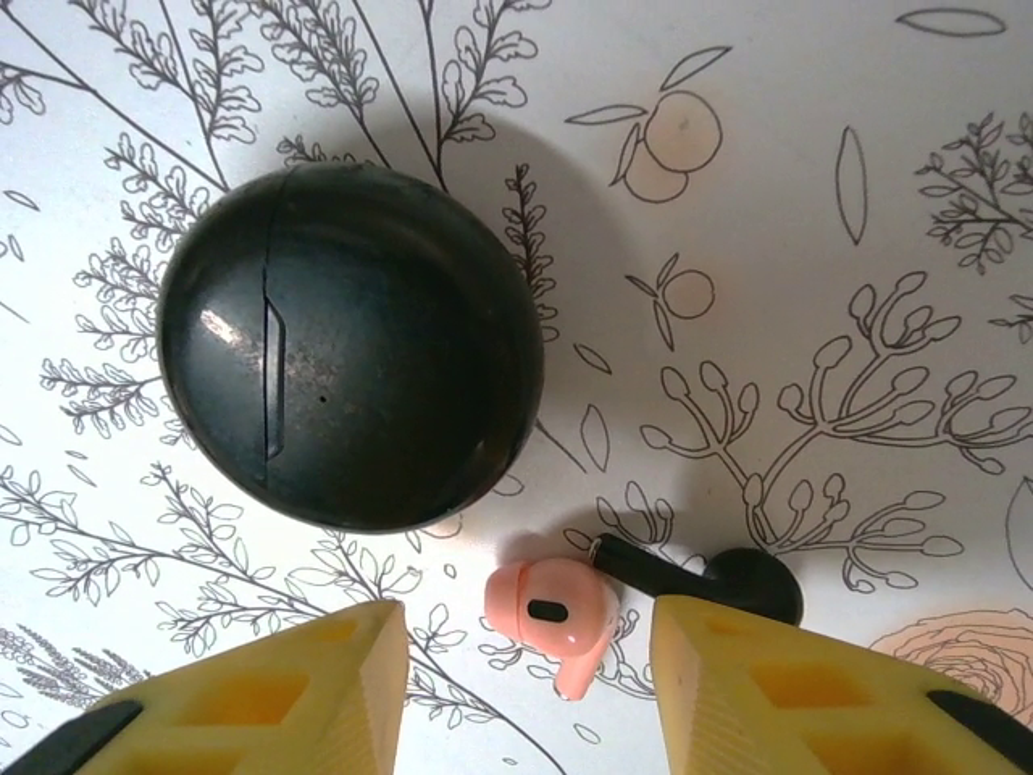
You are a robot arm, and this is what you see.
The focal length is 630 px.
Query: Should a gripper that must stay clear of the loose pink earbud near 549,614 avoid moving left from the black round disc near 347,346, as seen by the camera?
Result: no
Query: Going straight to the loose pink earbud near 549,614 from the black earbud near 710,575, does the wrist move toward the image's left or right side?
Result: left
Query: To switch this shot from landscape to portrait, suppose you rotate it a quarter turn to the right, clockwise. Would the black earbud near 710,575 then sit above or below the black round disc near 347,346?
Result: below
